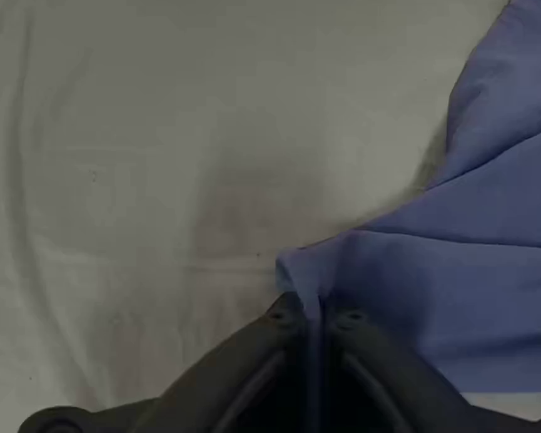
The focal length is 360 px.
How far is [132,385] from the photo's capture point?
118mm

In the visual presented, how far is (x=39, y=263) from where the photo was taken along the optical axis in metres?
0.133

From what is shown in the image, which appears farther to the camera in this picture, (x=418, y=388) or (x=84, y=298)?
(x=84, y=298)

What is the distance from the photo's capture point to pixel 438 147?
0.153 meters

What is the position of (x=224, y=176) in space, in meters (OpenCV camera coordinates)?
(-0.020, -0.017, 0.150)

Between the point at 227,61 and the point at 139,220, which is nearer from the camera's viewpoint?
the point at 139,220

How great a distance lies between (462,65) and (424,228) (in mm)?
110

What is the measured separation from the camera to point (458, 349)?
12.9 cm

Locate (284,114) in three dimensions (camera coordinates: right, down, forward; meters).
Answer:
(0.006, -0.047, 0.161)

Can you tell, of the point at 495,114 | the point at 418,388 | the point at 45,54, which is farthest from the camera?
the point at 45,54

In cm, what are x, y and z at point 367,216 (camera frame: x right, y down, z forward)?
(4.0, 0.1, 14.4)

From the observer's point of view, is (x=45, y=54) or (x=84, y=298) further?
(x=45, y=54)

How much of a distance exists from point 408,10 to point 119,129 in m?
0.191

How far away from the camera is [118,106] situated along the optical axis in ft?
0.536

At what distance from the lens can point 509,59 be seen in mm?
166

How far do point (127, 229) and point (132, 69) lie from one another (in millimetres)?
91

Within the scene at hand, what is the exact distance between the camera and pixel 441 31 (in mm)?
185

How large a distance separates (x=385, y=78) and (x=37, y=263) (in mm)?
190

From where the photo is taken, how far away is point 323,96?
16.5 cm

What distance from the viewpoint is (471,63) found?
0.560 ft

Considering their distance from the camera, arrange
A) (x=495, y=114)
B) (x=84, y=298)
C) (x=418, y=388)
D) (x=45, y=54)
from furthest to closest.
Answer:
(x=45, y=54)
(x=495, y=114)
(x=84, y=298)
(x=418, y=388)

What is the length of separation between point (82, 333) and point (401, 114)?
0.565 ft

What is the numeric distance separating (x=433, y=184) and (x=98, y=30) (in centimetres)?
21.3
